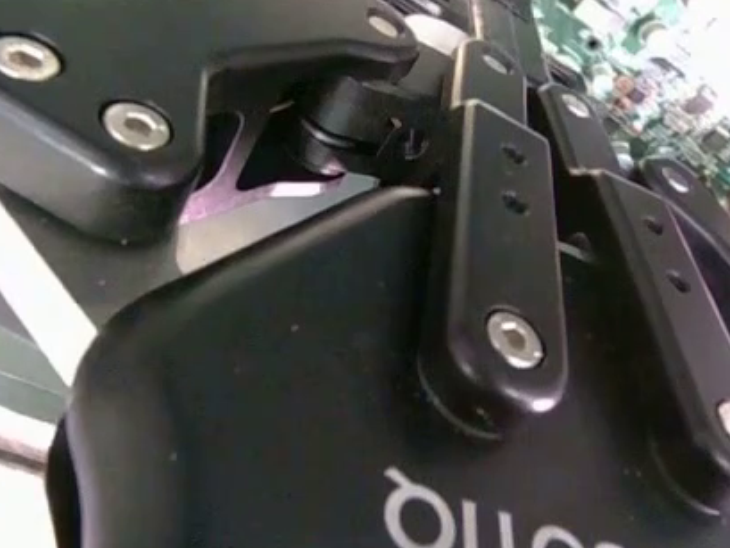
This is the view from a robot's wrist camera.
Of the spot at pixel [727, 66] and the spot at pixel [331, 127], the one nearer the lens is the spot at pixel [331, 127].
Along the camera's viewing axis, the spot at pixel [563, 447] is 66 millimeters out.
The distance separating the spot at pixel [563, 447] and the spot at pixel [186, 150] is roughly 48 millimeters.
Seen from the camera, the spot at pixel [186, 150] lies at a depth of 74 millimeters.
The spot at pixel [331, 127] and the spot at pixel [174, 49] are 28 millimeters apart.
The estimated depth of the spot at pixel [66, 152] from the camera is 69 millimeters.
